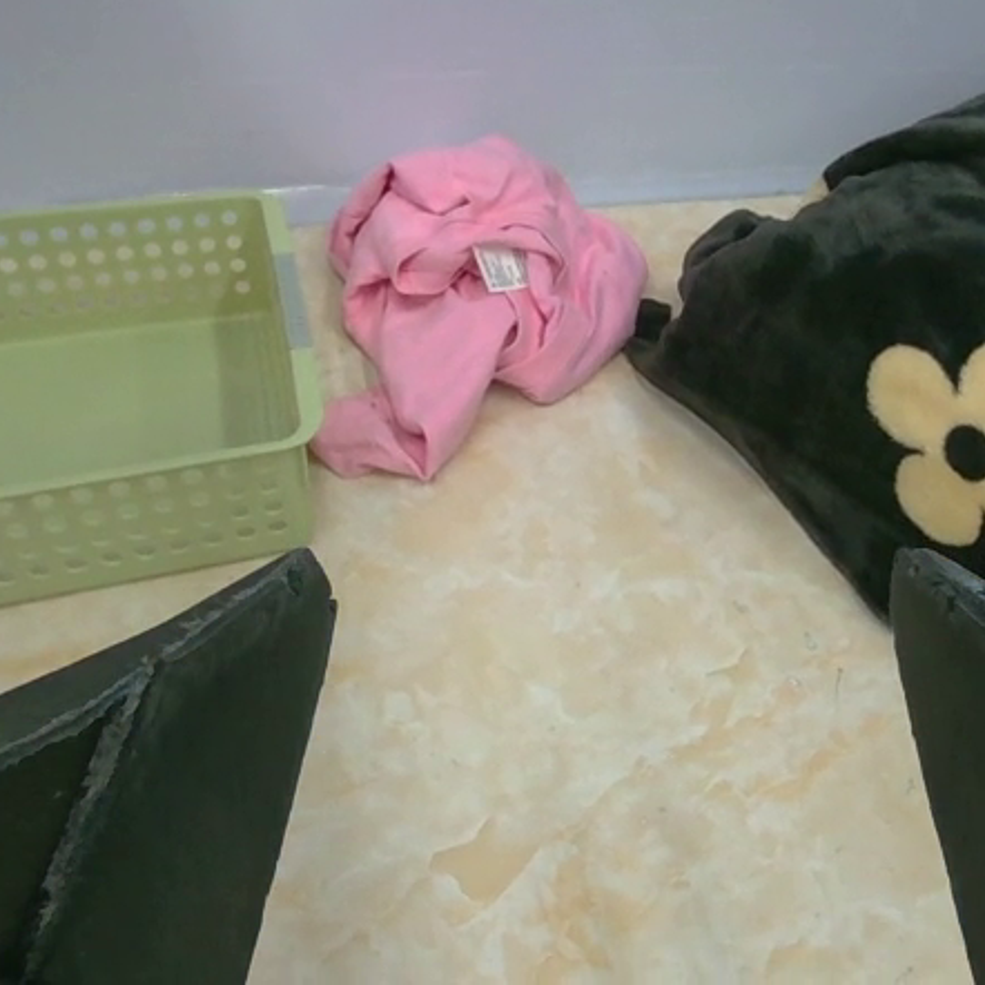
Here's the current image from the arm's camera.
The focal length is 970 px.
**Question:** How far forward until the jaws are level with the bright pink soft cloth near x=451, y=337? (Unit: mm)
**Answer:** 319 mm

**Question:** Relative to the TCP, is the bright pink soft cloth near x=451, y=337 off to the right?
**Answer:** no

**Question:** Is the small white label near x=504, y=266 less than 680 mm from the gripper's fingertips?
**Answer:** yes

